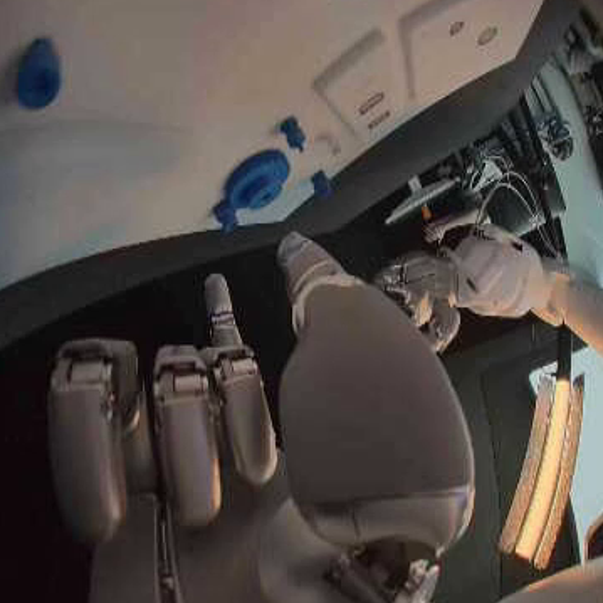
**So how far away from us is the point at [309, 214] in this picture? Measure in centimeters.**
About 44.5 centimeters

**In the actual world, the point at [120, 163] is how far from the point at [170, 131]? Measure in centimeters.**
About 3.1 centimeters

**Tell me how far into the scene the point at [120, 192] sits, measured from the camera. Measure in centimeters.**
About 10.6 centimeters

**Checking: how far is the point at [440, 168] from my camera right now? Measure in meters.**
About 1.346 meters

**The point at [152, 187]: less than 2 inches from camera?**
No

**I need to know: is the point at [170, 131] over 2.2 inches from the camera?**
Yes

